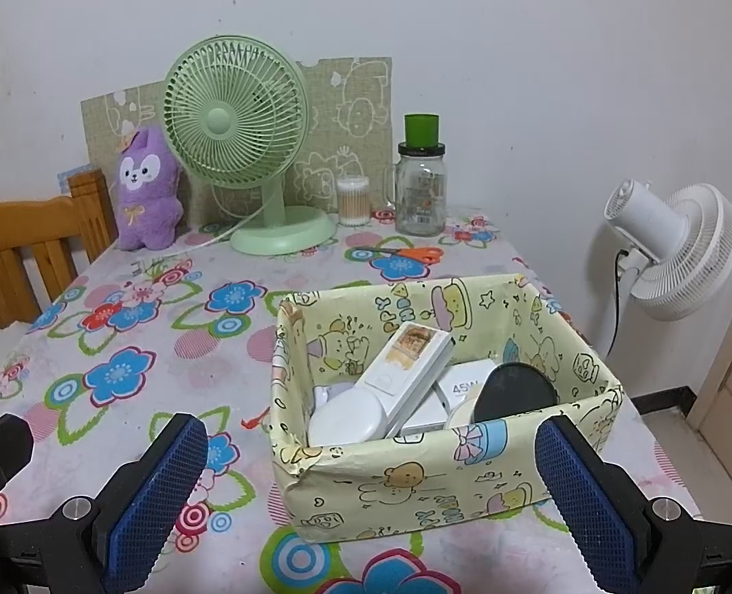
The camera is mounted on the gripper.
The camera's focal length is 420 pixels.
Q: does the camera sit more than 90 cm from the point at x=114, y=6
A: No.
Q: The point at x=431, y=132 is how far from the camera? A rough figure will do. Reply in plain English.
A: About 58 cm.
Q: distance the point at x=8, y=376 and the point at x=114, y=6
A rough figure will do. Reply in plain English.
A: 65 cm or so.
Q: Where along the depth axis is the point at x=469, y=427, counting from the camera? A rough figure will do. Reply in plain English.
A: It's roughly 19 cm from the lens.
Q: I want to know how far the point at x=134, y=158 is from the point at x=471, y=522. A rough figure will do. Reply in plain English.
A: Approximately 73 cm.
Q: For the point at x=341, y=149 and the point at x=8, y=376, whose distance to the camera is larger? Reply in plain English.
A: My answer is the point at x=341, y=149.
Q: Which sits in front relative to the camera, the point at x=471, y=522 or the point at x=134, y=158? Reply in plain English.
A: The point at x=471, y=522 is closer.
